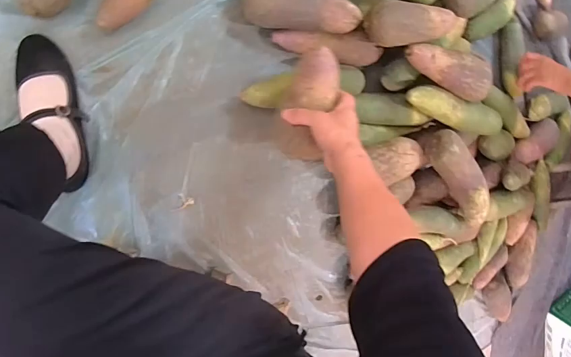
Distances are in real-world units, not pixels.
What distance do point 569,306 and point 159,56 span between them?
134.2cm

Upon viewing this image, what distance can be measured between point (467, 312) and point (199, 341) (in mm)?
870

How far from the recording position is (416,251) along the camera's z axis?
0.358 metres

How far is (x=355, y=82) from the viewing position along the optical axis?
0.648 meters

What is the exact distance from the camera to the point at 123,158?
60.0cm

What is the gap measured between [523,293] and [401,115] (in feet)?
2.330

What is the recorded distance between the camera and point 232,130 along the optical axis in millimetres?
646

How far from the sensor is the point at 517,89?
0.806 m

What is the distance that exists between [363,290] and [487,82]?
474mm

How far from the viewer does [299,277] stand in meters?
0.747

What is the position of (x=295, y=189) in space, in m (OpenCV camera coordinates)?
(0.017, 0.018, 0.720)

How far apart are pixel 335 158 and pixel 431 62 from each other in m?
0.259

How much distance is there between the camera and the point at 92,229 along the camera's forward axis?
59.6cm

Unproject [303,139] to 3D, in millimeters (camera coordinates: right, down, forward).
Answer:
(26, -54, 570)

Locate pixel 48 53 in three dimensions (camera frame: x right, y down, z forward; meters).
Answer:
(-0.337, -0.194, 0.515)

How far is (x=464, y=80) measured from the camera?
2.020 ft

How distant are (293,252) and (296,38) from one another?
1.208 feet

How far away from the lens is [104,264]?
0.282m
